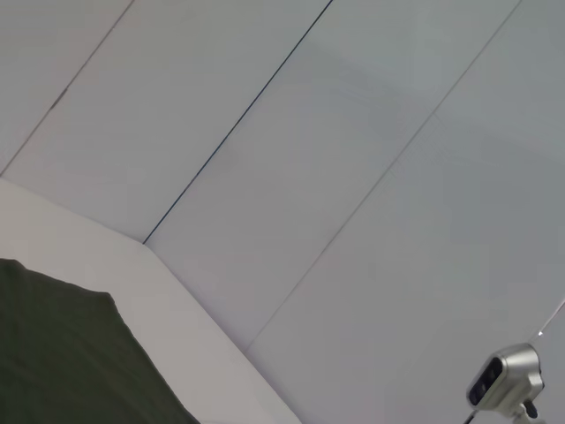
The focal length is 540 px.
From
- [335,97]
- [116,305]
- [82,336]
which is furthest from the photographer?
[335,97]

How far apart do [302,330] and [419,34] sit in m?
0.62

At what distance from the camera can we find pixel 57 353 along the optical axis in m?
0.57

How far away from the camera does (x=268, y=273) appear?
3.526 ft

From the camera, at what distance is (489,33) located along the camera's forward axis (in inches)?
39.44

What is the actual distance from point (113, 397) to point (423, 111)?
74.3 centimetres

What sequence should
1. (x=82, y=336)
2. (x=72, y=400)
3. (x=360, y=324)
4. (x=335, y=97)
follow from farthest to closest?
(x=335, y=97)
(x=360, y=324)
(x=82, y=336)
(x=72, y=400)

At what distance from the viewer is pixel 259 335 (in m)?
1.04

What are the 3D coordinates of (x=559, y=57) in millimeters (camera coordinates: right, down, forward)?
(482, -269, 926)

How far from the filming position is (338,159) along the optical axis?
1.08 meters

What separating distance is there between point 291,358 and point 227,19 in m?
0.67

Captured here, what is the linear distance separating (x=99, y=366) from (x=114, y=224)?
0.58 meters

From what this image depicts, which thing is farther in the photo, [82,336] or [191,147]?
[191,147]

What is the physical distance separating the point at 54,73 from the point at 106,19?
12.6cm

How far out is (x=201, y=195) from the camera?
1.22 meters

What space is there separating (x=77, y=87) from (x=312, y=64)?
0.50m

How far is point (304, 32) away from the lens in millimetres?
1174

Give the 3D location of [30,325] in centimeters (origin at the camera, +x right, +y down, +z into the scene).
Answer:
(-26.2, 11.7, 57.9)

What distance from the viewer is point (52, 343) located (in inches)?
22.86

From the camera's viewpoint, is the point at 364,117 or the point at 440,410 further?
the point at 364,117

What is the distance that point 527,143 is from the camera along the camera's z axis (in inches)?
35.66

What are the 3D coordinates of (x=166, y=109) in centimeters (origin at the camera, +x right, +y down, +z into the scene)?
(-22.2, -21.4, 108.9)
